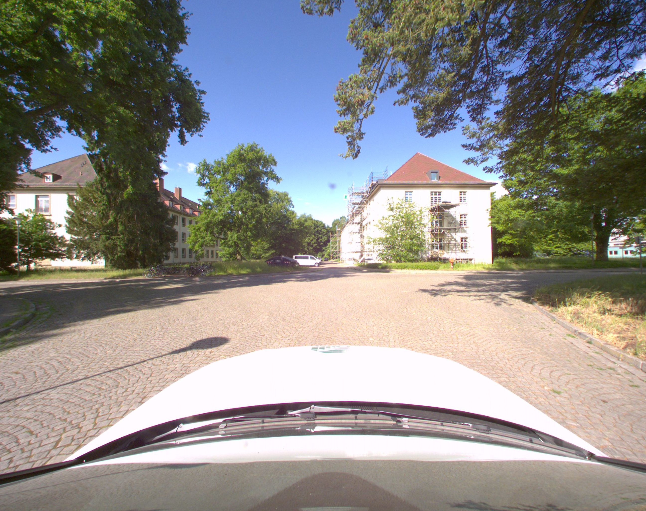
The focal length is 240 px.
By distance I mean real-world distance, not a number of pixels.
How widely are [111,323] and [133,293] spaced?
6.92m

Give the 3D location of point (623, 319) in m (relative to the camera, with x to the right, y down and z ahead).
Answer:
(5.58, 1.22, 4.55)

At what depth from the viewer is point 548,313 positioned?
6247mm

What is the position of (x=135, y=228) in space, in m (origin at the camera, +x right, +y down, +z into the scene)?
(-20.41, -2.73, 25.72)

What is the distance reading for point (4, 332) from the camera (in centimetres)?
556

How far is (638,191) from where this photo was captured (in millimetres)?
5473

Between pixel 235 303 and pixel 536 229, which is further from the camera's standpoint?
pixel 536 229

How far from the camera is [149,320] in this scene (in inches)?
248

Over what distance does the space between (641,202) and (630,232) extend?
29.2 m

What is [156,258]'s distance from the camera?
27.5 m

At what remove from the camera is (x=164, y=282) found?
1734 cm

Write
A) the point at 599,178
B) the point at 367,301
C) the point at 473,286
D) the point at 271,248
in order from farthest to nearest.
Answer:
the point at 271,248
the point at 473,286
the point at 367,301
the point at 599,178

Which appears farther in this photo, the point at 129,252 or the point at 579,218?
the point at 129,252

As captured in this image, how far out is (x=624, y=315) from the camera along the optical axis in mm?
4733

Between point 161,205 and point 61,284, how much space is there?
39.9 feet

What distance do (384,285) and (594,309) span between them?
8.01 meters

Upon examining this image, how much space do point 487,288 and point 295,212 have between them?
201ft

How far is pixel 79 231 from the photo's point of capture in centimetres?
2505

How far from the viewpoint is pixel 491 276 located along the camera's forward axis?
17.3 meters

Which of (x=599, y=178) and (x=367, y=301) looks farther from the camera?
(x=367, y=301)

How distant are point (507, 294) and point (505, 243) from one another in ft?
138

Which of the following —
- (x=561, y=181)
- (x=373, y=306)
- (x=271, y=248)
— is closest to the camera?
(x=561, y=181)

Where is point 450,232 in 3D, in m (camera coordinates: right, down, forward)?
(18.38, -3.15, 36.18)
